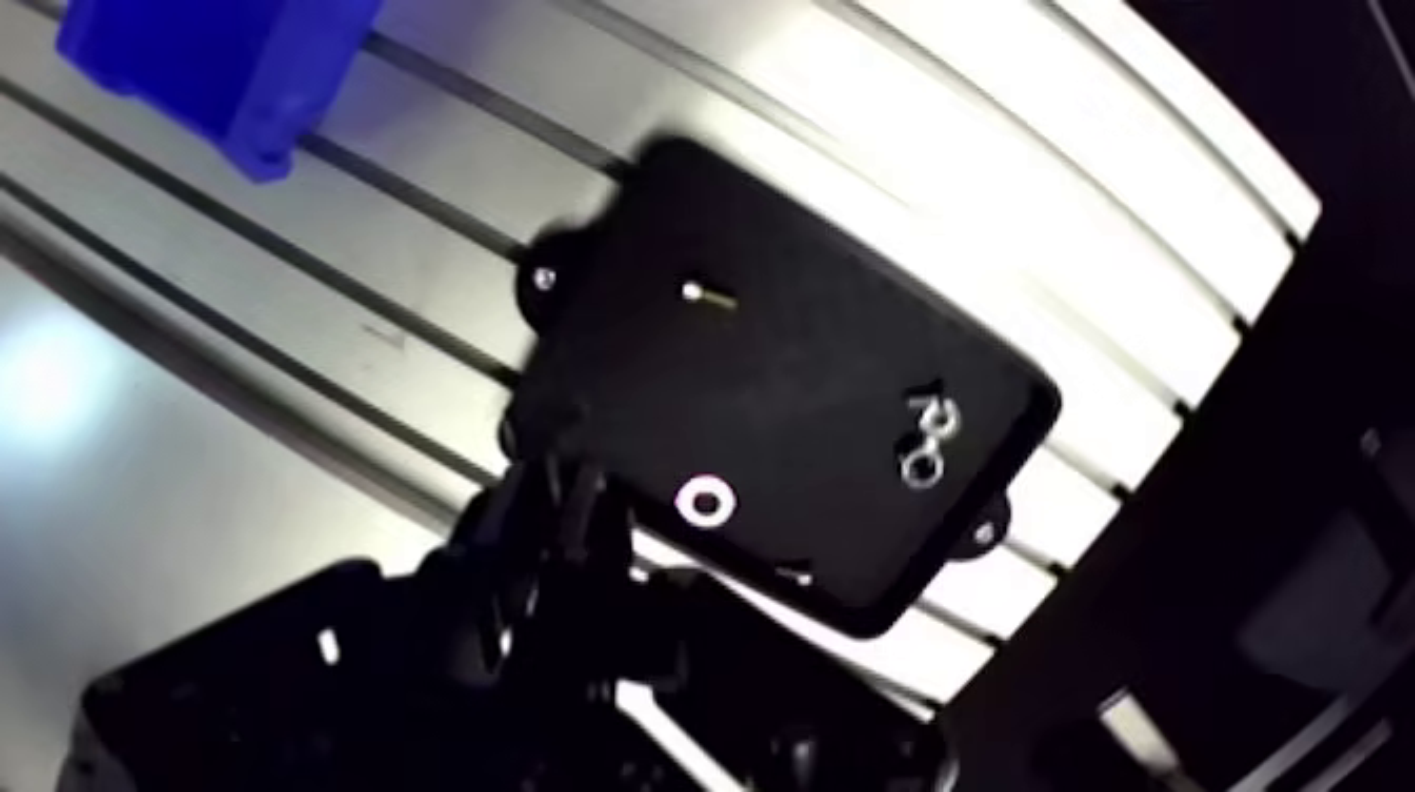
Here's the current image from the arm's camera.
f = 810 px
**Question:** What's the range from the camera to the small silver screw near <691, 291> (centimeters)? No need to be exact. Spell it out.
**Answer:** thirty-one centimetres

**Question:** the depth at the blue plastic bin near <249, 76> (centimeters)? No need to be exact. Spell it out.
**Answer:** twenty-eight centimetres

